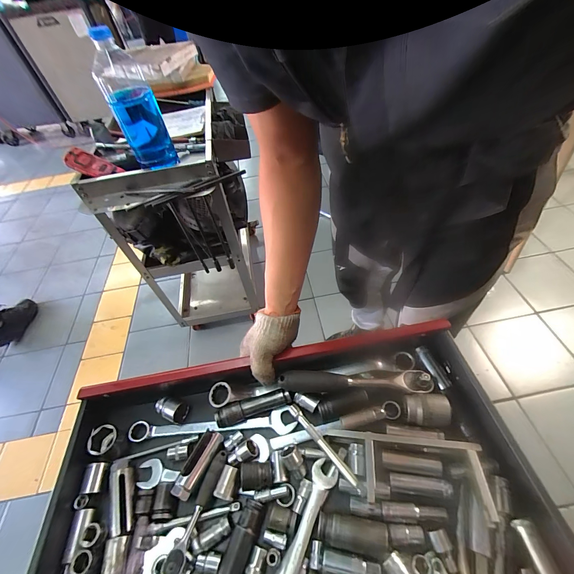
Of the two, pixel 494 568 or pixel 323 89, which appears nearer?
pixel 323 89

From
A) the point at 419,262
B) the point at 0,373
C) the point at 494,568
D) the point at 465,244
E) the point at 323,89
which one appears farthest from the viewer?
the point at 0,373

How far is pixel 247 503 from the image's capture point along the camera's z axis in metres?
0.383

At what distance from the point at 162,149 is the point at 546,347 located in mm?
1508

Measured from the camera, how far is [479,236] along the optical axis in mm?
413

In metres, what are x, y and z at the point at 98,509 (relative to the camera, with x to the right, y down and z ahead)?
(-0.263, 0.310, 0.396)

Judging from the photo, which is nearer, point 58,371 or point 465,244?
point 465,244

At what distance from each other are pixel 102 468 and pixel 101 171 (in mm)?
673

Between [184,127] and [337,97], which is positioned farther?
[184,127]

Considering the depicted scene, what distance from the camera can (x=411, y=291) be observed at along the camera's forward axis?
0.574 metres

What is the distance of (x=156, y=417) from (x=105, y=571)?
0.182 m

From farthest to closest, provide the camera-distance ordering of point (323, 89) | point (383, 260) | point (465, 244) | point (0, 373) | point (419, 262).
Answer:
1. point (0, 373)
2. point (383, 260)
3. point (419, 262)
4. point (465, 244)
5. point (323, 89)

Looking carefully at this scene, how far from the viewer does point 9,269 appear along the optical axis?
5.799ft

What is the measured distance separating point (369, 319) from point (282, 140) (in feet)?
2.465

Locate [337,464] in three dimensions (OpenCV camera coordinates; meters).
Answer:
(0.069, 0.243, 0.389)

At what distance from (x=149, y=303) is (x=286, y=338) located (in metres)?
1.298

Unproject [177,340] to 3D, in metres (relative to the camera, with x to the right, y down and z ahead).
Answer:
(-0.573, 0.278, 1.485)

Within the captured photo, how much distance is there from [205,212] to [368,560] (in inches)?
33.60

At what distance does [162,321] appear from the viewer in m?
1.510

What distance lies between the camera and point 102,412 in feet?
1.494

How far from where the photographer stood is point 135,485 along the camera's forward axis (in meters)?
0.408

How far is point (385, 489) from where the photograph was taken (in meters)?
0.374

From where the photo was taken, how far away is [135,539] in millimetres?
356
